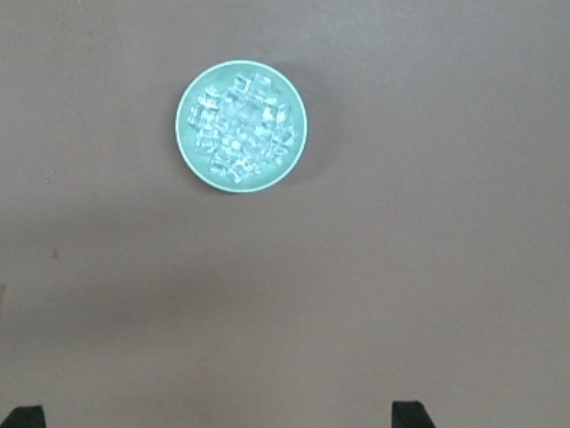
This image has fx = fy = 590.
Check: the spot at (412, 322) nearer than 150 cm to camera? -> yes
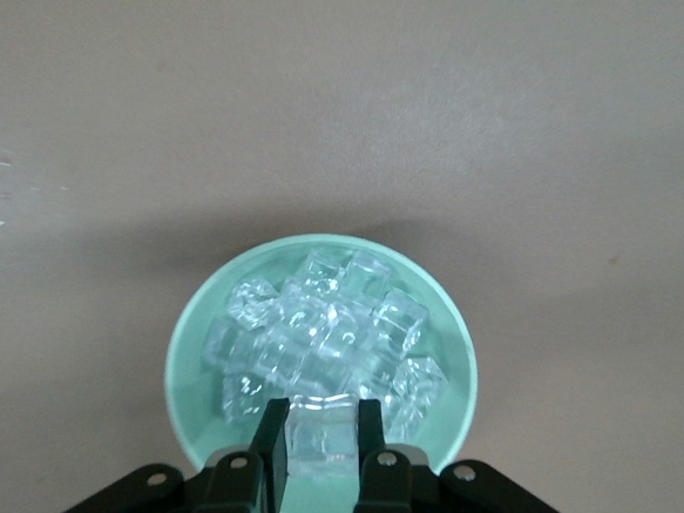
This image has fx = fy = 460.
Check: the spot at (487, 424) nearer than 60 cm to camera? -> yes
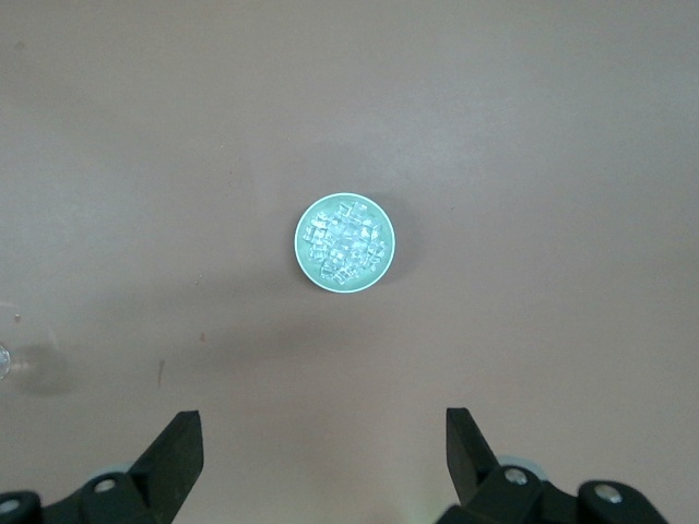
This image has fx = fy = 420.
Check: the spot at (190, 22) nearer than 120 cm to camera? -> yes
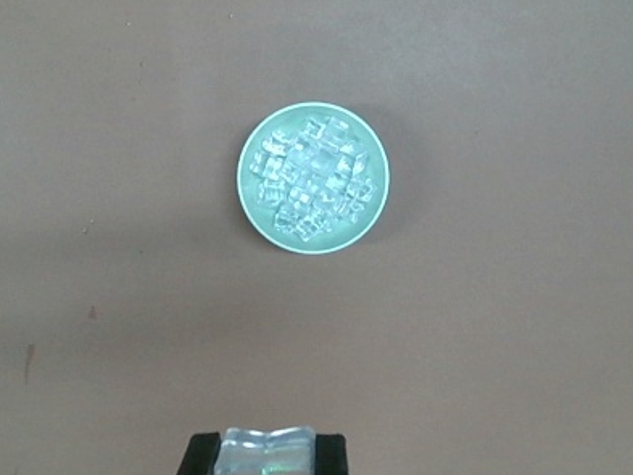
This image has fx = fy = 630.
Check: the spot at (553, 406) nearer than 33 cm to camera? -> no
